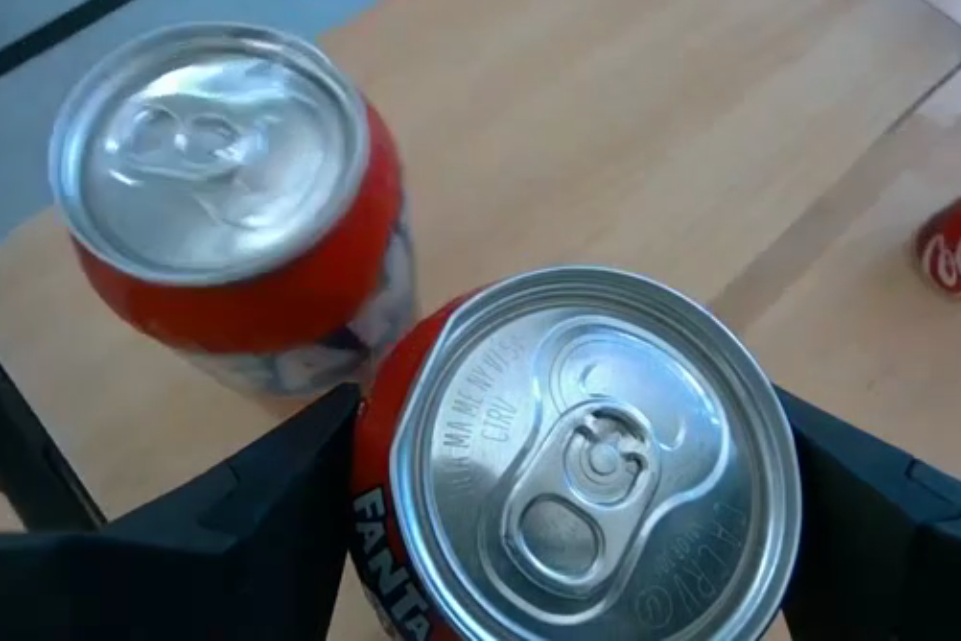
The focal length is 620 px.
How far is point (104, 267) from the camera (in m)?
0.10
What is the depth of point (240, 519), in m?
0.06
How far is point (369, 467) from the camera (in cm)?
8.1
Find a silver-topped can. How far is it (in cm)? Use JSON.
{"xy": [576, 478], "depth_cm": 7.8}
